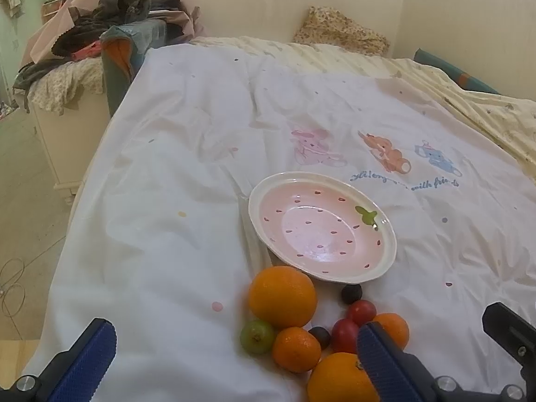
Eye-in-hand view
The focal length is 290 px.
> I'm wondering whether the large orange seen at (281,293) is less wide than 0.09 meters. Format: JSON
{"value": true}
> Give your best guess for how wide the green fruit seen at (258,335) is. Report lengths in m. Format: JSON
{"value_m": 0.029}
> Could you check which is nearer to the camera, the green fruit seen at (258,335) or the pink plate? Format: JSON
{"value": "green fruit"}
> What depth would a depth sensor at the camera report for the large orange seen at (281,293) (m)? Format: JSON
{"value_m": 0.239}
